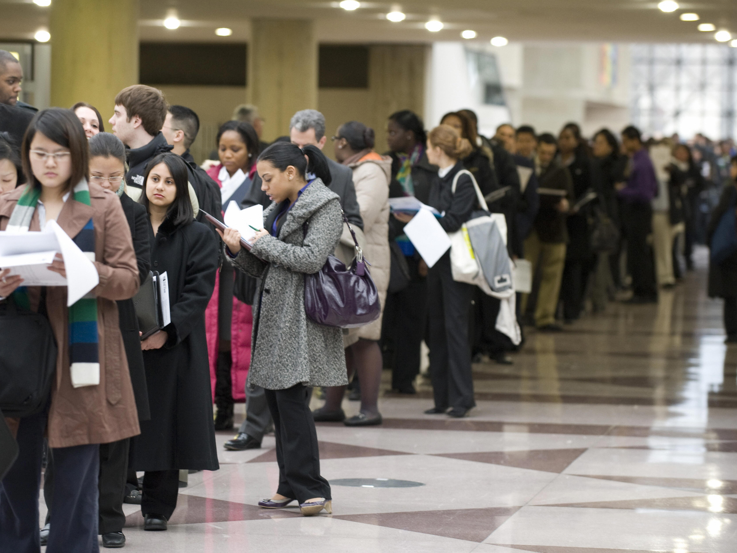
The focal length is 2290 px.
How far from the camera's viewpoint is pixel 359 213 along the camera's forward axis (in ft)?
44.8

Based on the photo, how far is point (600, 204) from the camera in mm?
26416

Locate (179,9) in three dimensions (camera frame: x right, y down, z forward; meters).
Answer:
(-2.28, -3.23, 27.79)

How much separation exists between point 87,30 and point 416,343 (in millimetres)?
5615

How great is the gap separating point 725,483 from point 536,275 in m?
13.0

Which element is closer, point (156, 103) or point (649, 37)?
point (156, 103)

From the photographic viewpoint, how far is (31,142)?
6787 mm

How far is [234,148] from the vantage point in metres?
13.9

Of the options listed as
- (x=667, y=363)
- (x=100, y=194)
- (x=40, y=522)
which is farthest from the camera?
(x=667, y=363)

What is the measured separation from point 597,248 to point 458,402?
1089 centimetres

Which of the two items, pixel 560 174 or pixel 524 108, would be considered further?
pixel 524 108

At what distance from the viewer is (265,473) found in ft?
38.0

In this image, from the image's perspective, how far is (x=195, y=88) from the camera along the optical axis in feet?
123

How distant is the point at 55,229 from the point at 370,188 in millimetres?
7923

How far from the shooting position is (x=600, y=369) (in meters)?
19.9

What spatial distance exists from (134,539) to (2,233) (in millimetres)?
2809

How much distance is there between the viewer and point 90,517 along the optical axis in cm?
704

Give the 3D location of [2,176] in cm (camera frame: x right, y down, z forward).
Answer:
(-130, -36, 818)

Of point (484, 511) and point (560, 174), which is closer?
point (484, 511)

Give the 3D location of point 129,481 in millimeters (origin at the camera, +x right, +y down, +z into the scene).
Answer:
(-1084, 929, 10424)

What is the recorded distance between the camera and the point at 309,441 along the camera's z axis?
9641 mm

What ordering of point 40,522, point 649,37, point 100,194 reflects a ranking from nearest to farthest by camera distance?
point 100,194 → point 40,522 → point 649,37

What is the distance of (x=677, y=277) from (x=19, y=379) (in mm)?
31682
